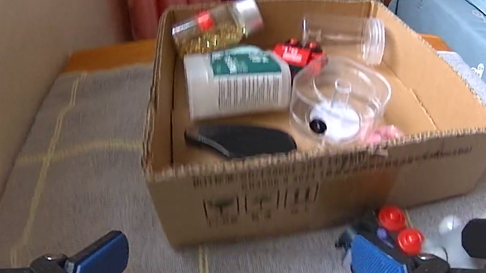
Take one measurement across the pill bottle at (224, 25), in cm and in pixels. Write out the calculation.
Physical size ≈ 9.1 cm
Edge pixels: (174, 41), (260, 14)
Size in the image = √((260 − 174)² + (41 − 14)²) = 90 px
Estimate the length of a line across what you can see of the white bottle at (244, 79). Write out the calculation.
Physical size ≈ 8.3 cm
Edge pixels: (186, 86), (290, 74)
Size in the image = √((290 − 186)² + (86 − 74)²) = 105 px
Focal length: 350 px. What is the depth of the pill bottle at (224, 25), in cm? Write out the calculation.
Depth = focal length × physical size / size in the image = 350 × 9.1 / 90 = 35.4 cm
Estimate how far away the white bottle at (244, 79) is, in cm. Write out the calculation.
Depth = focal length × physical size / size in the image = 350 × 8.3 / 105 = 27.7 cm
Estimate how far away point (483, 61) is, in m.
0.730
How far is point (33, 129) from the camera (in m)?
0.323
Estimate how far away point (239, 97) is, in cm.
27.3
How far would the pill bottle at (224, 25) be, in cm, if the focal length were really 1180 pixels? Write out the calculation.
Depth = focal length × physical size / size in the image = 1180 × 9.1 / 90 = 119.3 cm
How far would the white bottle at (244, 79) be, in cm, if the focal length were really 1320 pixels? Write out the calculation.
Depth = focal length × physical size / size in the image = 1320 × 8.3 / 105 = 104.3 cm
